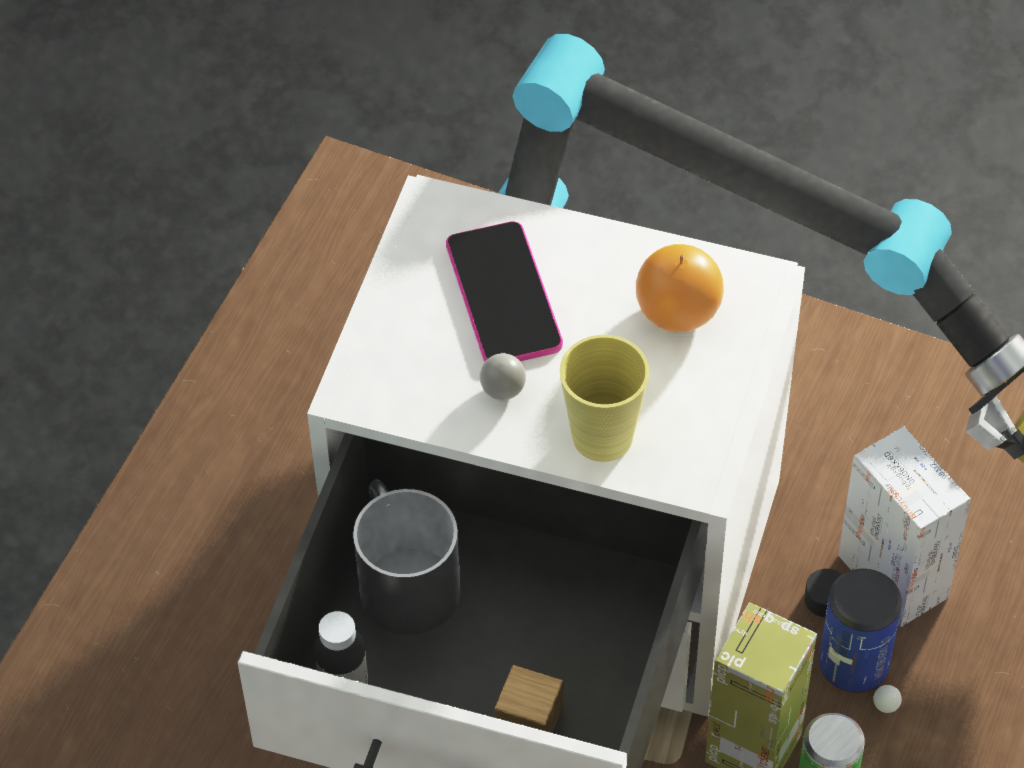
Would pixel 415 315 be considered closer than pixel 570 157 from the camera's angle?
Yes

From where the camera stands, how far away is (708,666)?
250.6cm

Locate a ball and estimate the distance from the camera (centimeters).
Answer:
[887,698], 256.2 centimeters

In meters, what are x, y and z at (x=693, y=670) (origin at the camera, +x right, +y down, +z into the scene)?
(0.170, 0.268, 2.592)

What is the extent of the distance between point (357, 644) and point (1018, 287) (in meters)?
1.950

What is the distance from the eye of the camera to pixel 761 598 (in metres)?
2.654

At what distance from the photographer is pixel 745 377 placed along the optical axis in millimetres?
2382

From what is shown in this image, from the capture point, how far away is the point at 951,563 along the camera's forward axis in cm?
259.3

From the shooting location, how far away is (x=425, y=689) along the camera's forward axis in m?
2.394

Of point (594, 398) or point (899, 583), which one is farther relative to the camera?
point (899, 583)

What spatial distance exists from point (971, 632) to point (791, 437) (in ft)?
0.901

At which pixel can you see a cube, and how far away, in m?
(530,699), 2.335 m

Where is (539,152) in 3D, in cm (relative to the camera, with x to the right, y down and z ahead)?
(2.5, -21.4, 256.5)

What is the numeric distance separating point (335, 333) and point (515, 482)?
47.1 cm

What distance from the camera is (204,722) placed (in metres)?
2.584

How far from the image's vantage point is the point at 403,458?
2.455 meters

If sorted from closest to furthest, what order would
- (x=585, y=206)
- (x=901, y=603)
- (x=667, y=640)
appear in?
1. (x=667, y=640)
2. (x=901, y=603)
3. (x=585, y=206)

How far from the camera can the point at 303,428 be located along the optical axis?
9.103 ft

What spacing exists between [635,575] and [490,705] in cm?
18.2
